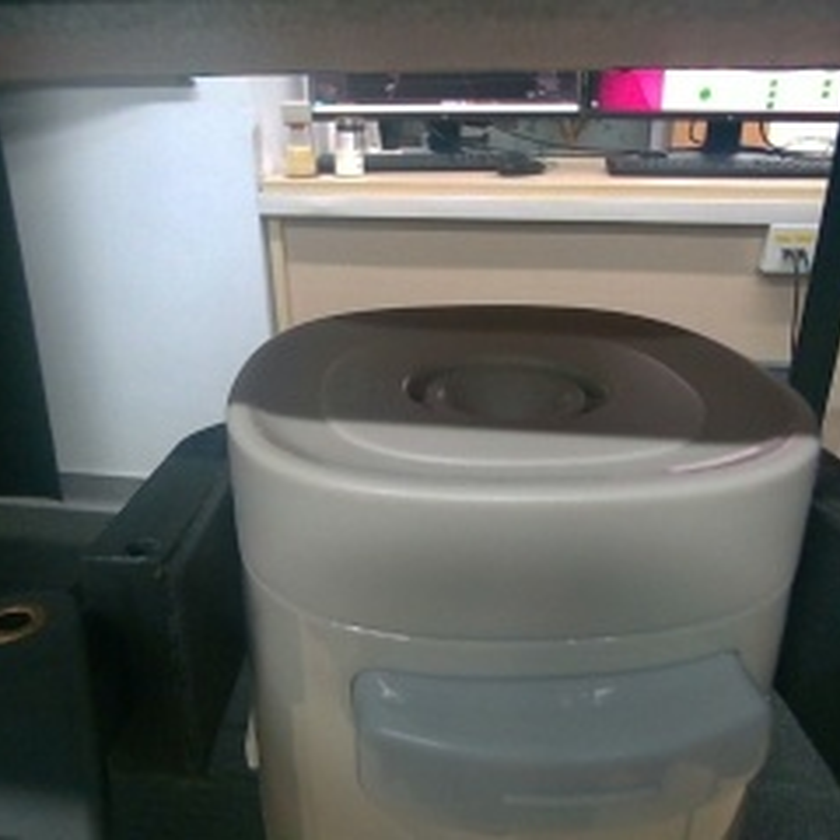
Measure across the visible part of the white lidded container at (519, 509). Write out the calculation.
Real size ≈ 5.2 cm
Edge pixels: (246, 572), (796, 572)
Size in the image = 796 − 246 = 550 px
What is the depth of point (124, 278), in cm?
154.0
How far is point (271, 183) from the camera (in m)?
1.459
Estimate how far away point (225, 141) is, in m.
1.408
